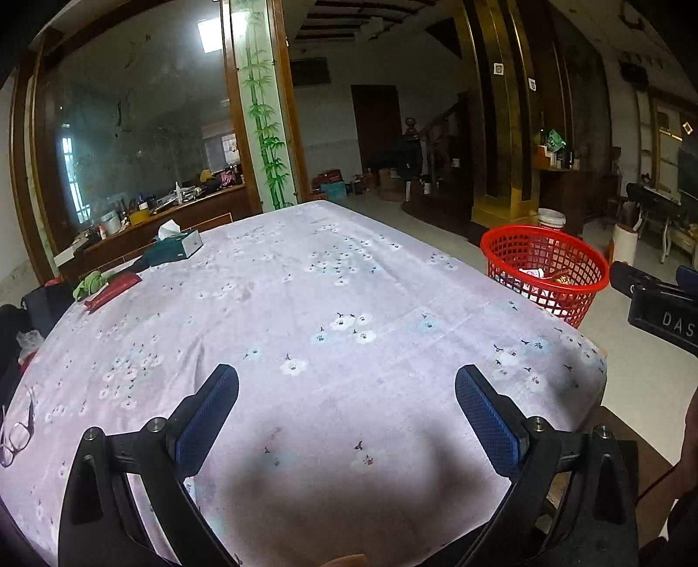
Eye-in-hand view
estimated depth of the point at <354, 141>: 4384 mm
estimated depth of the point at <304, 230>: 595 mm
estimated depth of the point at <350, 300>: 316 mm
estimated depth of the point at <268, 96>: 1056 mm
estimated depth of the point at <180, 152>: 1013 mm
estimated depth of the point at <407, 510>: 108 mm
